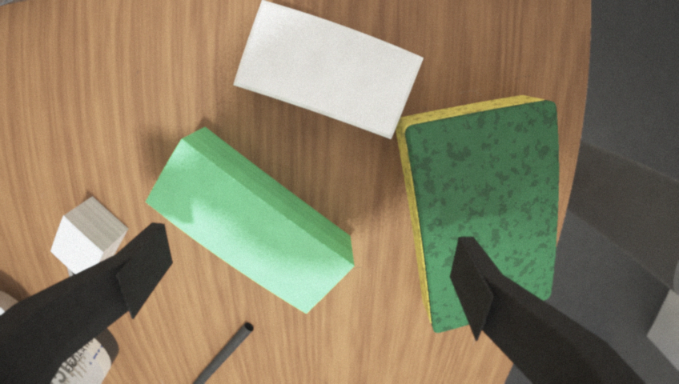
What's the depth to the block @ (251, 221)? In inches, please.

The camera is 5.5 in from the block @ (251, 221).

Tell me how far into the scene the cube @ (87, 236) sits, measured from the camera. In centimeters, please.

It's 14.2 cm away.

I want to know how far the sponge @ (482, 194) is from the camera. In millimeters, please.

Roughly 139 mm from the viewpoint.

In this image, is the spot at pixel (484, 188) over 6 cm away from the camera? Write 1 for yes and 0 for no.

1

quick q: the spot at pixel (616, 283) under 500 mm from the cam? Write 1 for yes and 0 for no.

0

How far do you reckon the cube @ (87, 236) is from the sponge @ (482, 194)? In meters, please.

0.187 m

